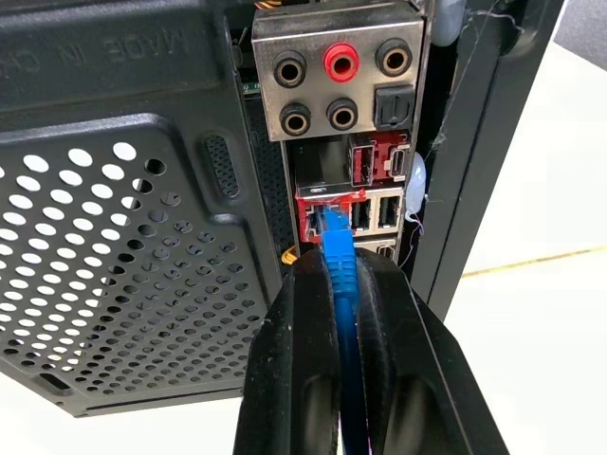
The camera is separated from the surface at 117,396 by 18 cm.
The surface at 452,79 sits 9 cm from the camera.
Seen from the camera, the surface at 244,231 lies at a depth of 11 cm.
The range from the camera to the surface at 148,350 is 16 cm.
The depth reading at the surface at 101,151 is 9 cm.
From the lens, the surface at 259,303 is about 14 cm away.
